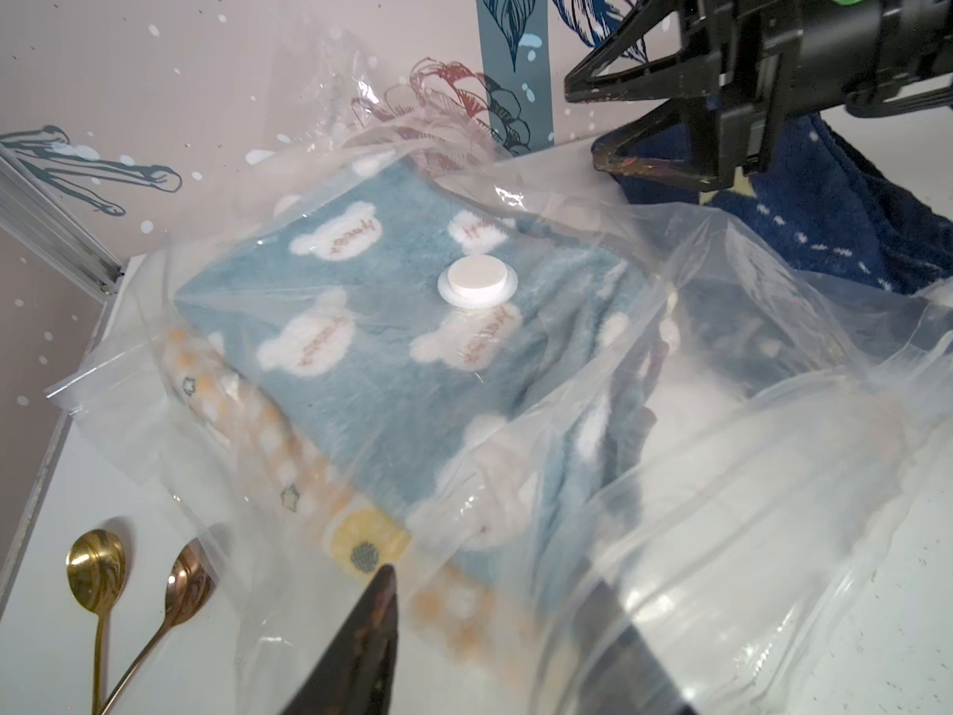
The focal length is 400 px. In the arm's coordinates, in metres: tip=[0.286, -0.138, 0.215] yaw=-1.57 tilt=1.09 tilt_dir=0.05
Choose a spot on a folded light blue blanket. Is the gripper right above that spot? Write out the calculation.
Folded light blue blanket: pixel (406, 347)
Where the gripper would land: (510, 625)
Gap right in the image ≈ -0.058 m
Gap up in the image ≈ 0.138 m
Image right, in the arm's axes = (cos(yaw), sin(yaw)) = (cos(-1.57), sin(-1.57)) = (0.001, -1.000)
Image up, in the arm's axes = (-sin(yaw), cos(yaw)) = (1.000, 0.001)
Move = gap right · image right + gap up · image up = -0.058 · (0.001, -1.000) + 0.138 · (1.000, 0.001) = (0.138, 0.058) m
Target = tip + move = (0.286, -0.138) + (0.138, 0.058) = (0.424, -0.080) m
Distance to move = √(0.138² + 0.058²) = 0.150 m
Lined up (within 0.02 m)? 0.150 ≥ 0.02, so no
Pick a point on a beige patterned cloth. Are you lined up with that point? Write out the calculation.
Beige patterned cloth: pixel (258, 433)
Where the gripper would land: (510, 625)
Gap right in the image ≈ -0.151 m
Gap up in the image ≈ 0.093 m
Image right, in the arm's axes = (cos(yaw), sin(yaw)) = (cos(-1.57), sin(-1.57)) = (0.001, -1.000)
Image up, in the arm's axes = (-sin(yaw), cos(yaw)) = (1.000, 0.001)
Move = gap right · image right + gap up · image up = -0.151 · (0.001, -1.000) + 0.093 · (1.000, 0.001) = (0.093, 0.151) m
Target = tip + move = (0.286, -0.138) + (0.093, 0.151) = (0.379, 0.013) m
Distance to move = √(0.093² + 0.151²) = 0.177 m
Lined up (within 0.02 m)? 0.177 ≥ 0.02, so no
